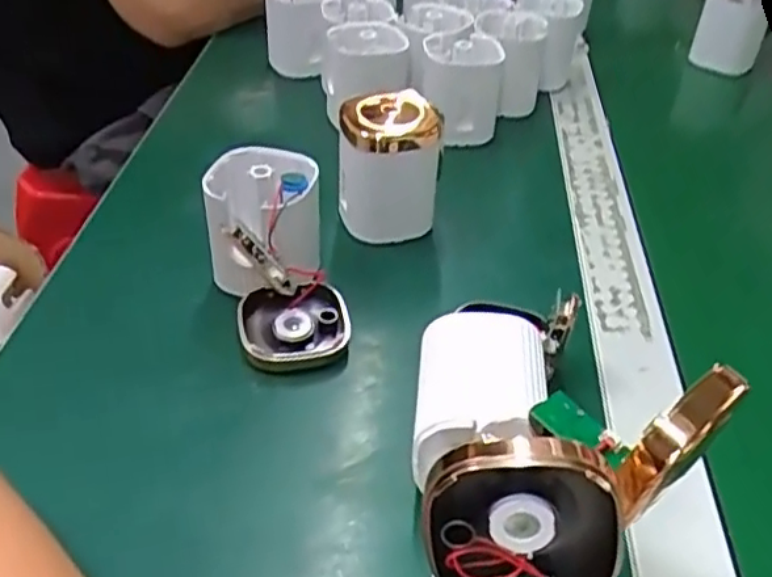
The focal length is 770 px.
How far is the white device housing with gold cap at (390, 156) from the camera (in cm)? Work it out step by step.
Edges: (390, 92), (390, 243)
Actual size ≈ 9.1 cm
Size in pixels = 243 − 92 = 151 px
Distance = focal length × actual size ÷ size in pixels = 770 × 9.1 ÷ 151 = 46.4 cm
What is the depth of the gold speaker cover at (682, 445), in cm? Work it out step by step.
Edges: (742, 375), (619, 498)
Actual size ≈ 5.1 cm
Size in pixels = √((742 − 619)² + (498 − 375)²) = 174 px
Distance = focal length × actual size ÷ size in pixels = 770 × 5.1 ÷ 174 = 22.6 cm
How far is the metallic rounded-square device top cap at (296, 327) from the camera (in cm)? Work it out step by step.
Edges: (237, 327), (351, 327)
Actual size ≈ 5.8 cm
Size in pixels = 351 − 237 = 114 px
Distance = focal length × actual size ÷ size in pixels = 770 × 5.8 ÷ 114 = 39.2 cm
